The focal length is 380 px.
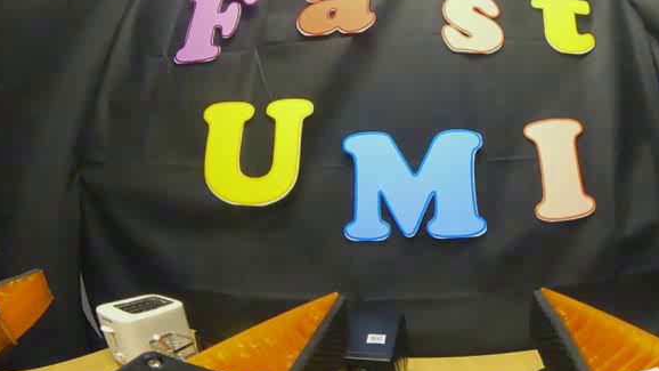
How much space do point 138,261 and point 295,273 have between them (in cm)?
52.8

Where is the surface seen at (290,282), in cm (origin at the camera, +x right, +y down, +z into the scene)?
(-10.6, 26.6, 86.8)

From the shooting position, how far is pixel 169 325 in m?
0.704

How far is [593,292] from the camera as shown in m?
0.666

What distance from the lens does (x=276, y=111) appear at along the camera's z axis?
929 mm

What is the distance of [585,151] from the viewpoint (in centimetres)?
72.4

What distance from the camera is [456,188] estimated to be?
31.17 inches

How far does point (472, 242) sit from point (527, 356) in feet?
1.109

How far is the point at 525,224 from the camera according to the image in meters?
0.742

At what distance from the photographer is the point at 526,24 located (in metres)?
0.811

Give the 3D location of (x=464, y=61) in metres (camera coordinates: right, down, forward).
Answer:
(0.333, -0.359, 0.832)

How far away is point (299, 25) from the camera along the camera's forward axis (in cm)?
95.8

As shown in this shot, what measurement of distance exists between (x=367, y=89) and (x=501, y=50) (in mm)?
374

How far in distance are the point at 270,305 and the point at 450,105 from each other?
2.349 feet

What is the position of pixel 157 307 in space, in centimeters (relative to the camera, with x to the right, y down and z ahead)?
(-40.2, 31.0, 72.0)

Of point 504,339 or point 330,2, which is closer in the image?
point 504,339

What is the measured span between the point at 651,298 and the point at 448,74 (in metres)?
0.849

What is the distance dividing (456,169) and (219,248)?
25.19 inches

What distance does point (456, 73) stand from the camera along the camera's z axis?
32.79 inches
